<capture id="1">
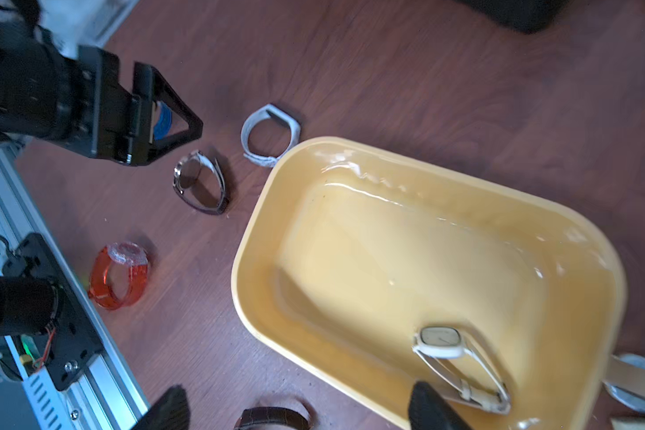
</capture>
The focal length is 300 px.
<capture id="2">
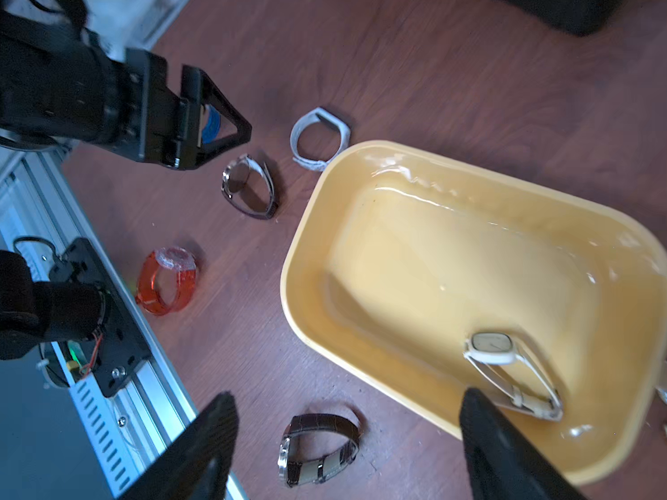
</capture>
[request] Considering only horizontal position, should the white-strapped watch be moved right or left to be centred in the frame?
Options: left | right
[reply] left
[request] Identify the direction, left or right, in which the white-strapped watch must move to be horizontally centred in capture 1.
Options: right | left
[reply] left
